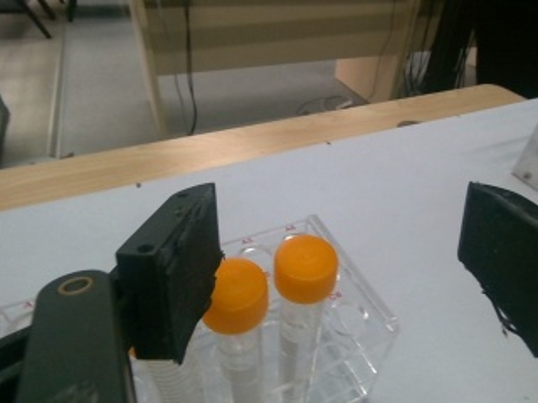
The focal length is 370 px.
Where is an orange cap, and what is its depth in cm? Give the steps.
Position in the image: (306, 256)
Opposite edges: (305, 235), (305, 303)
Apparent size = 303 − 235 = 68 px
Real size ≈ 2.2 cm
Depth = focal length × real size ÷ apparent size = 370 × 2.2 ÷ 68 = 12.0 cm
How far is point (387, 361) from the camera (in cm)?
21.7
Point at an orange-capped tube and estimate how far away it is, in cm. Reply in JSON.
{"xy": [234, 316], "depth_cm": 10.3}
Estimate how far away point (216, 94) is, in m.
2.059
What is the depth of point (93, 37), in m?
2.715
